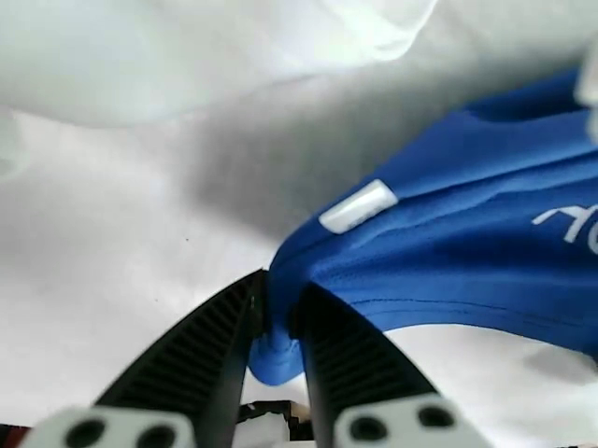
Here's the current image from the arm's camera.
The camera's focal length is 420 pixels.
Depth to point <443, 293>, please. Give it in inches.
6.5 inches

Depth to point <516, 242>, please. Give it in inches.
5.8 inches

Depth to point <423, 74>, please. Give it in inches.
4.6 inches

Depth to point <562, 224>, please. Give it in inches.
5.6 inches

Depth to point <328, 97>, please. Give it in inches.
4.7 inches

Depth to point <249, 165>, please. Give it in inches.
5.4 inches

